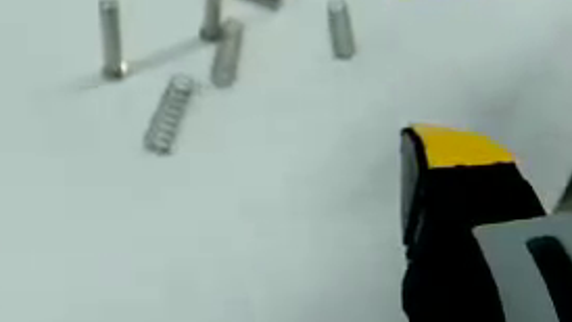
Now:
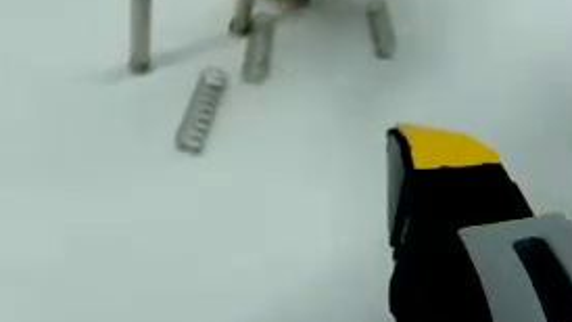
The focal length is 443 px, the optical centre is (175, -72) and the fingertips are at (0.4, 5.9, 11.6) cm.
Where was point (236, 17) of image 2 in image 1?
[206, 25]
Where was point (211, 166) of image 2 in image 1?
[182, 166]
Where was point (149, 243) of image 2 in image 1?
[122, 238]
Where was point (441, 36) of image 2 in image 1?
[402, 35]
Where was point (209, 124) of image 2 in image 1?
[176, 126]
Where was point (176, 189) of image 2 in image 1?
[149, 190]
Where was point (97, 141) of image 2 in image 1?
[74, 144]
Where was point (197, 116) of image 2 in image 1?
[164, 118]
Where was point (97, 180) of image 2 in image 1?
[74, 181]
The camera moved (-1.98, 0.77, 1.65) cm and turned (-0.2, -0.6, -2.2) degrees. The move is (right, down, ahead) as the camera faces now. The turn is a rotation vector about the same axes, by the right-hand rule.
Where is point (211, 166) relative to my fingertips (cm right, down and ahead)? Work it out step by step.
Match in image 1: (182, 166)
Lens distortion: too large to triangulate
Estimated depth ~ 20.4 cm
Right of the camera ~ 1.9 cm
Down from the camera ~ 12.2 cm
From the fingertips = (right, down, depth) - fingertips = (1.9, 12.2, 20.4) - (0.4, 5.9, 11.6) = (1.5, 6.3, 8.8) cm
Between the fingers? no
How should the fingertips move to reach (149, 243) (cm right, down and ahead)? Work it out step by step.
Match in image 1: (122, 238)
Lens distortion: too large to triangulate
Estimated depth ~ 16.4 cm
Right of the camera ~ -1.2 cm
Down from the camera ~ 14.3 cm
From the fingertips = (right, down, depth) - fingertips = (-1.2, 14.3, 16.4) - (0.4, 5.9, 11.6) = (-1.6, 8.4, 4.8) cm
Between the fingers? no
